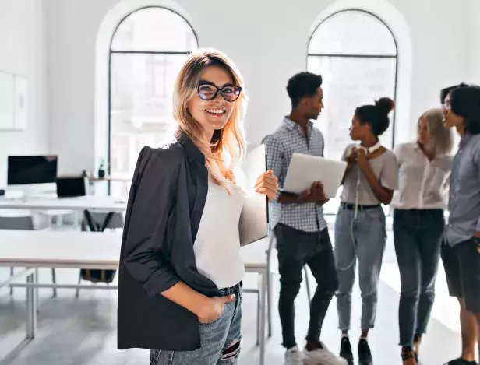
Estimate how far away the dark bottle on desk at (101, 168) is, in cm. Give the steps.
Edges: (101, 158), (101, 178)
Physical size ≈ 23.9 cm
Apparent size = 178 − 158 = 20 px
Focal length ≈ 480 px
Distance from the camera = focal length × physical size ÷ apparent size = 480 × 23.9 ÷ 20 = 573.6 cm
